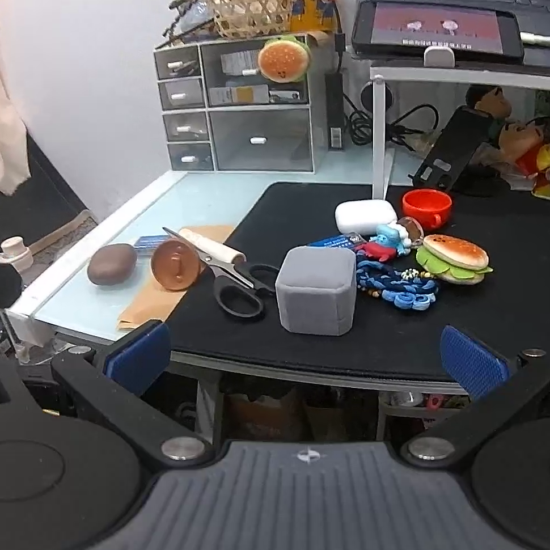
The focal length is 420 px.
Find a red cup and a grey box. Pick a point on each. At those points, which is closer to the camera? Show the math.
Red cup: at (427, 207), depth: about 40.4 cm
Grey box: at (316, 290), depth: about 26.8 cm
Compare the depths: 26.8 < 40.4
Closer: grey box
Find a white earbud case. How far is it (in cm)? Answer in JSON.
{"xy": [364, 216], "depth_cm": 39.3}
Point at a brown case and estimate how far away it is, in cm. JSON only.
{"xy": [112, 263], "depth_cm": 35.1}
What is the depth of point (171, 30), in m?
0.532
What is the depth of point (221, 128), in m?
0.563
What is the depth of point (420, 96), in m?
0.632
